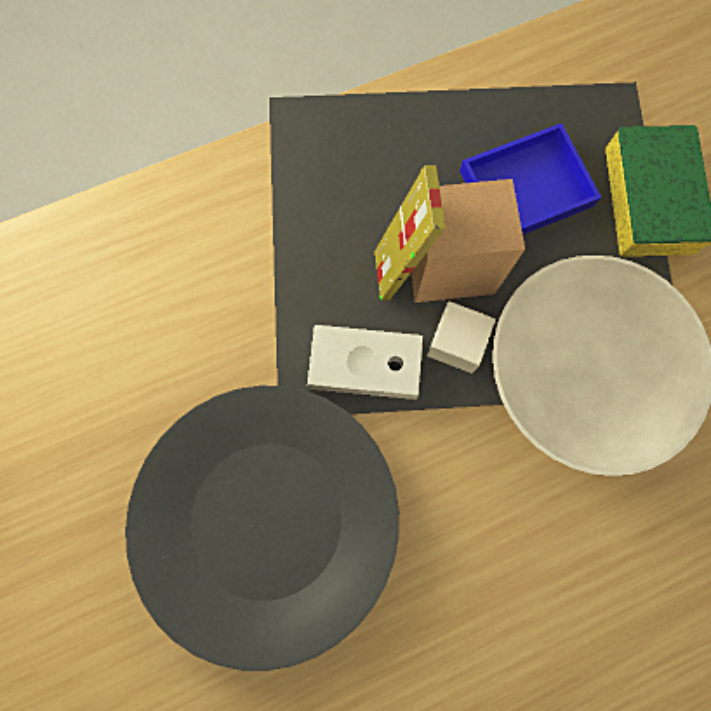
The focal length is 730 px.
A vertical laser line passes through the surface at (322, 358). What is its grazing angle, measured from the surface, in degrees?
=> 90 deg
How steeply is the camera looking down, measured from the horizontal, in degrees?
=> 79 deg
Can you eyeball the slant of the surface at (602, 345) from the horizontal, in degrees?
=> 1 deg
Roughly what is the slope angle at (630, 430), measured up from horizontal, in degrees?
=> 39 deg
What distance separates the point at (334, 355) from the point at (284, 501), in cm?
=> 12 cm
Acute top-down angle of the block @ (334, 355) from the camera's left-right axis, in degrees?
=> 6 deg
